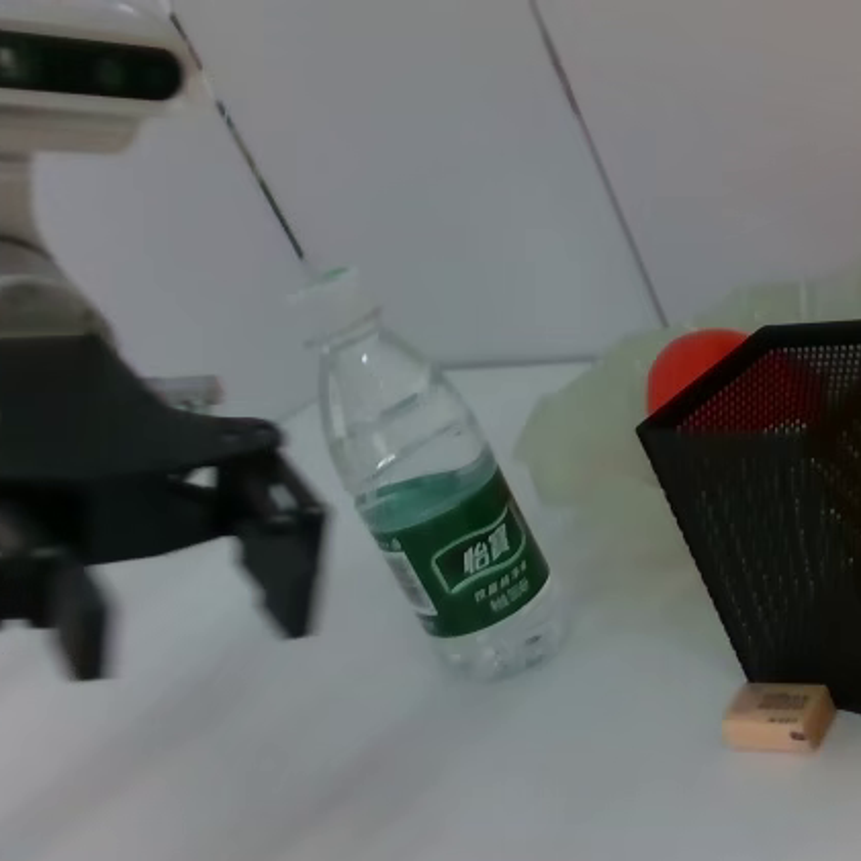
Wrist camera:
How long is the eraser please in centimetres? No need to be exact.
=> 3
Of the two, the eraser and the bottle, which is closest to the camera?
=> eraser
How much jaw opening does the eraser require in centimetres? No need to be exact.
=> 2
